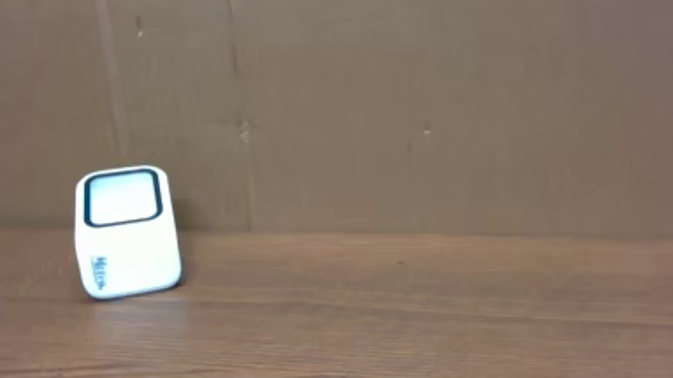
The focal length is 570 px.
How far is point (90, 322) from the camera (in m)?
0.494
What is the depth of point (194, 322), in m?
0.489
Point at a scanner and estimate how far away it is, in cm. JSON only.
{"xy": [127, 231], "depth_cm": 52.0}
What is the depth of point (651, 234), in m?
0.589
